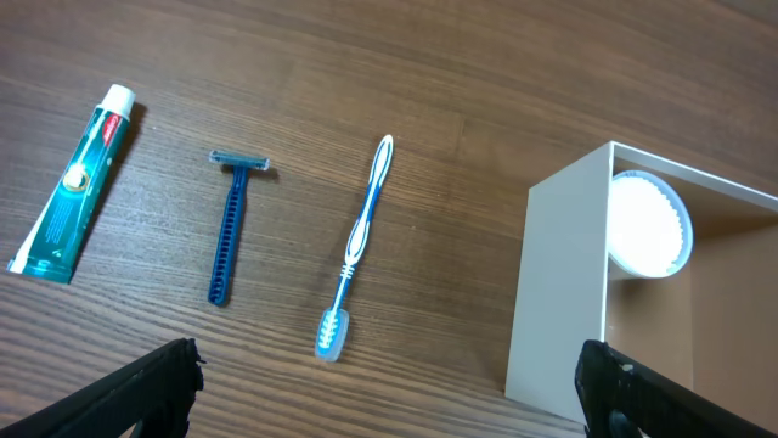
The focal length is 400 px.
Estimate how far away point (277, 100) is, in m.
0.334
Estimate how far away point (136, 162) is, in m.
0.296
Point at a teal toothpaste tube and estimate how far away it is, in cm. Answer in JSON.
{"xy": [46, 254], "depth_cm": 26.0}
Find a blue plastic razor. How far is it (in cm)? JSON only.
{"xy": [244, 163], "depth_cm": 29.8}
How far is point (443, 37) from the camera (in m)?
0.390
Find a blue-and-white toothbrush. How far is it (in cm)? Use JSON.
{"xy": [333, 326], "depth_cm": 27.6}
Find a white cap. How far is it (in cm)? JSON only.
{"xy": [119, 96], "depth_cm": 28.5}
